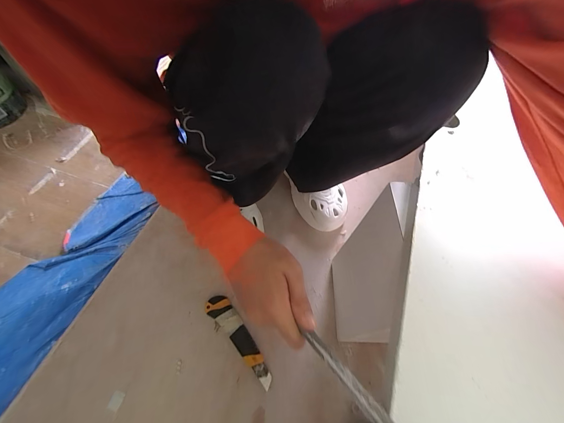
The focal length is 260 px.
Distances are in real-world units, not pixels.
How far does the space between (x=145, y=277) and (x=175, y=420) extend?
9.17 inches

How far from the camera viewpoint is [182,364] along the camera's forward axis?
42.0 centimetres

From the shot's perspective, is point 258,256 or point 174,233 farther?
point 174,233

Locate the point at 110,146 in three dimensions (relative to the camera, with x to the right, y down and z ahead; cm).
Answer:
(-20.2, -7.7, 30.7)

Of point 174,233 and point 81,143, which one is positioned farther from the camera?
point 81,143

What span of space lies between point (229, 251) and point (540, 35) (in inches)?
11.34

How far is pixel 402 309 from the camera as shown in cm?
20.5

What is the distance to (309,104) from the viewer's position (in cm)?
21.3

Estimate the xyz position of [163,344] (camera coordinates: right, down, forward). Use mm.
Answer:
(-197, 221, 433)

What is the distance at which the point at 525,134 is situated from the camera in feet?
0.712

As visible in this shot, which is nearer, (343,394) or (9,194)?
(343,394)

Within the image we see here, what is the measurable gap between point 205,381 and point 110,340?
170mm

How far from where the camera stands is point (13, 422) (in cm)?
36.5

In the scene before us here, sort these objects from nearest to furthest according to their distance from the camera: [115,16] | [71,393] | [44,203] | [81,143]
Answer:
1. [115,16]
2. [71,393]
3. [44,203]
4. [81,143]

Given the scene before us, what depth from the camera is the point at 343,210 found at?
546 millimetres

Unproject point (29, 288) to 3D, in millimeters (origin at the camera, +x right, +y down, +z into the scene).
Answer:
(-471, 144, 485)

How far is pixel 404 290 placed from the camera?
215 millimetres

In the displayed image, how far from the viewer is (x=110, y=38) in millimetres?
207

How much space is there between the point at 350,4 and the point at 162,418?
0.567 m

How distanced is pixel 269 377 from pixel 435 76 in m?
0.461

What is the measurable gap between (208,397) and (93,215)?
0.447 m

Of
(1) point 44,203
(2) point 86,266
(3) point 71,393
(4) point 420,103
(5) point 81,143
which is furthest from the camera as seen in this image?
(5) point 81,143

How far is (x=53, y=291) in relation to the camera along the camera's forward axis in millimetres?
479
